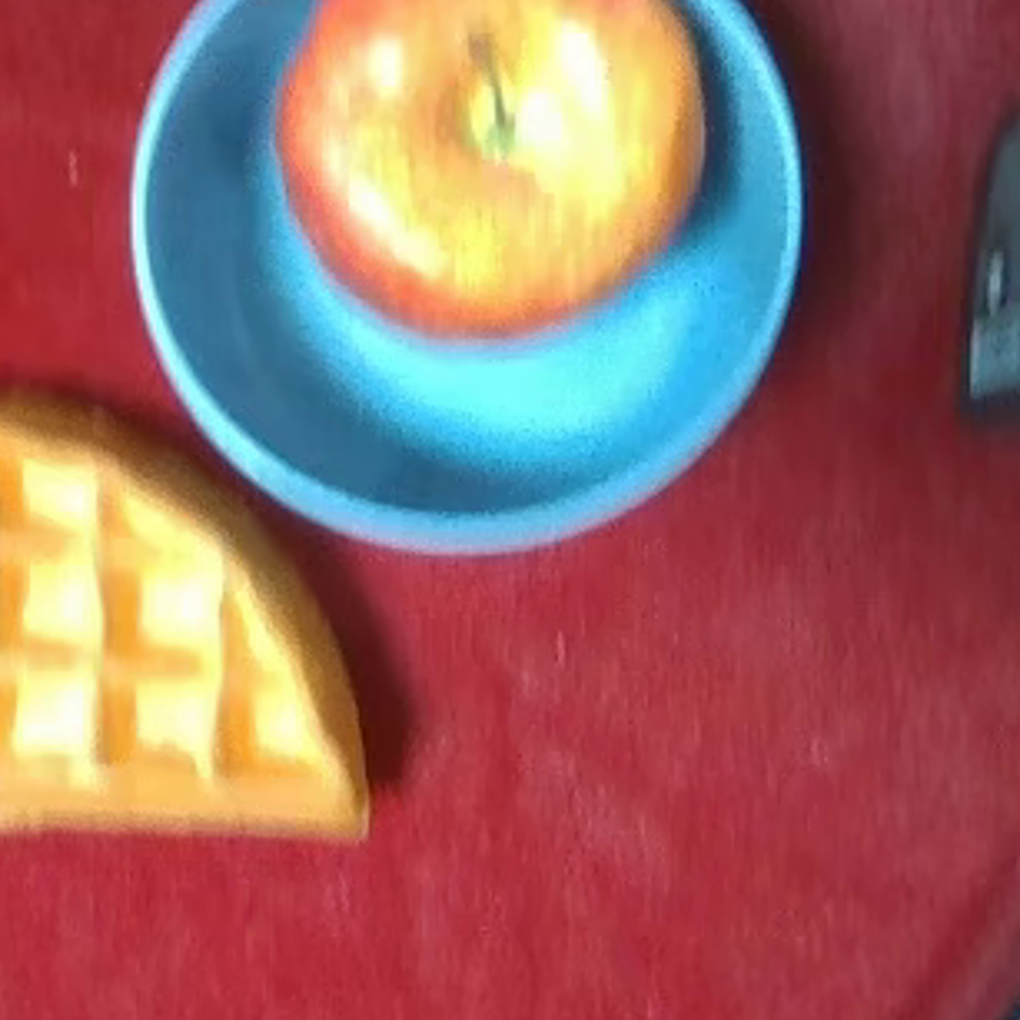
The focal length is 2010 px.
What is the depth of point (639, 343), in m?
0.385
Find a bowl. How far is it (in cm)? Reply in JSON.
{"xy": [410, 440], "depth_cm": 39.5}
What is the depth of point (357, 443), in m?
0.387
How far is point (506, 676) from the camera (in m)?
0.404
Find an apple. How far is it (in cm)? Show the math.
Location: (490, 137)
Edge pixels: (277, 126), (702, 126)
Size in the image = 702 − 277 = 425 px
Real size ≈ 7.0 cm
Depth = focal length × real size ÷ size in the image = 2010 × 7.0 ÷ 425 = 33.1 cm
